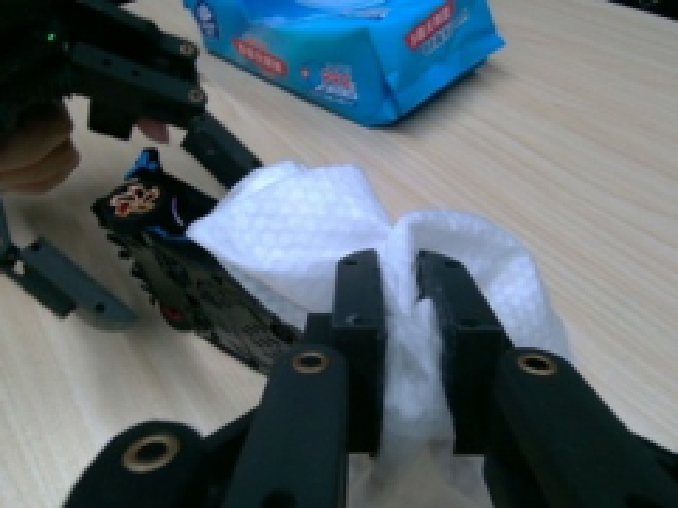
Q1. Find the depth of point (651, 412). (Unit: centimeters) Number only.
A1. 16.2

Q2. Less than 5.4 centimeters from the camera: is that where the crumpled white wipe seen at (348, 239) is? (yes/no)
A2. no

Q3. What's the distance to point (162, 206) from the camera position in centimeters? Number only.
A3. 15.4

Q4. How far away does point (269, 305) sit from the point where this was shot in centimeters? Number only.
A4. 11.8

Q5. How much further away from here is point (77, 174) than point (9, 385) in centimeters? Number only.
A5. 9.0

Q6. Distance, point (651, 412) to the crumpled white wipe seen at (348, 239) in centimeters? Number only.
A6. 13.5

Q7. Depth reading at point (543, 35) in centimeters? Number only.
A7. 36.2

